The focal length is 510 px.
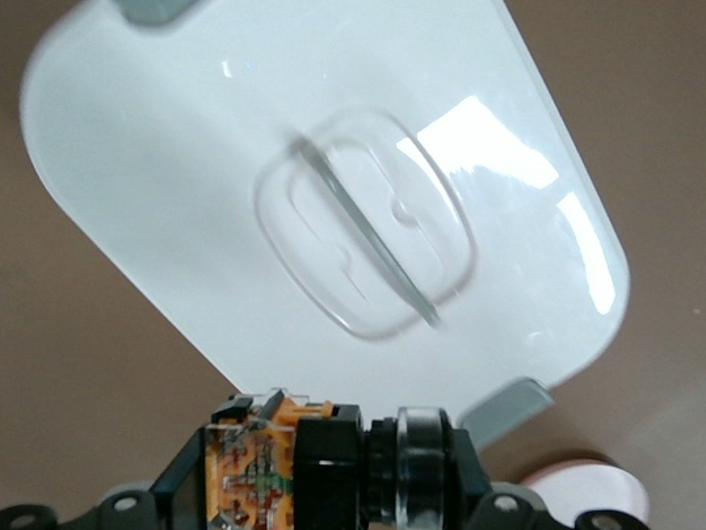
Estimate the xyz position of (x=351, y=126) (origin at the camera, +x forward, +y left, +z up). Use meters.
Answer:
(0.253, 0.001, 0.068)

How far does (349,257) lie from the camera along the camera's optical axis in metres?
0.278

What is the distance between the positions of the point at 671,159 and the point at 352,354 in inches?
13.79

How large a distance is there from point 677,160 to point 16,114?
539mm

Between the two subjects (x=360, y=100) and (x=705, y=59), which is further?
(x=705, y=59)

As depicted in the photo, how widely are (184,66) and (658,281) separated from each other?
0.464 m

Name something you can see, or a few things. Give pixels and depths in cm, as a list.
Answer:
- switch (314, 480): 12.7 cm

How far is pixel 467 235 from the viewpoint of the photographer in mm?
284

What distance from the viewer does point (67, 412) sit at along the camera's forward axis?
0.457m

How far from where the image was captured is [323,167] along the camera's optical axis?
258 mm

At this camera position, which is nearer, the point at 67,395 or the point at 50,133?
the point at 50,133

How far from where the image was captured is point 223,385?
0.465 m

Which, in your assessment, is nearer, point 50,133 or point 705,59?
point 50,133

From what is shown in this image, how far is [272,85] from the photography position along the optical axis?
24.0cm

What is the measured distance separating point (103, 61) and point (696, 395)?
0.623 meters

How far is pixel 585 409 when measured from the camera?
529 millimetres

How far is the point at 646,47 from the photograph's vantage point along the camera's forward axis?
0.409 m

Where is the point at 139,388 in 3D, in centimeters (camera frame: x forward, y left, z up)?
(45.7, 19.1, -11.1)
